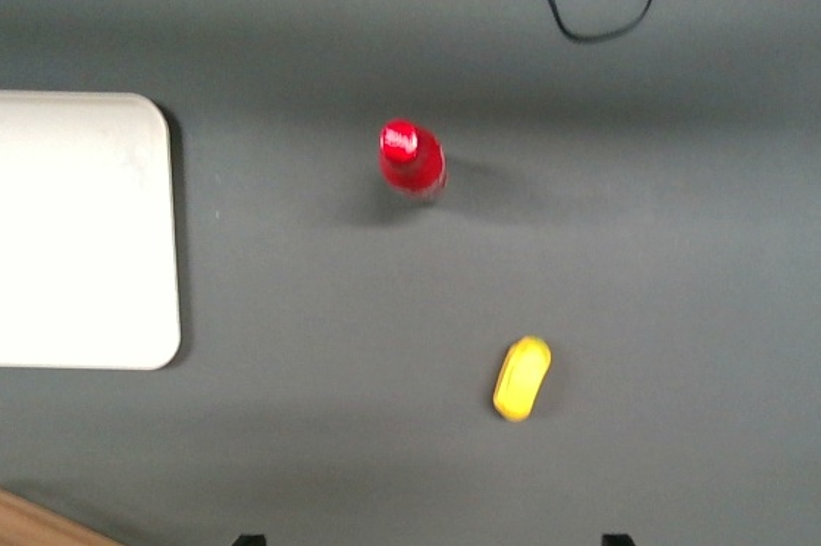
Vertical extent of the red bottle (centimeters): 19
